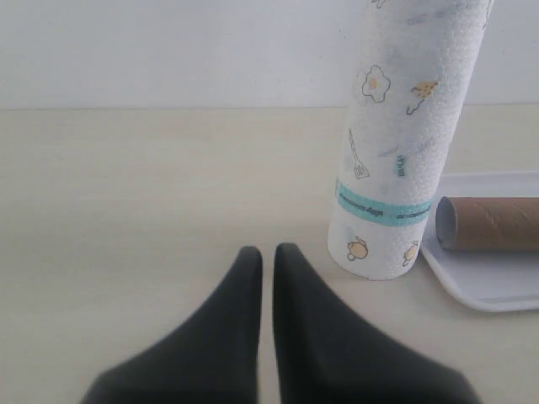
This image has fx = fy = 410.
> If you kept only the pixel columns with index below width / 2, would the part of the tray at (484, 290) still be visible?
[a] no
[b] yes
a
> In a left-to-right scan of the image, is the tray at (484, 290) met before or after the midpoint?
[a] before
[b] after
b
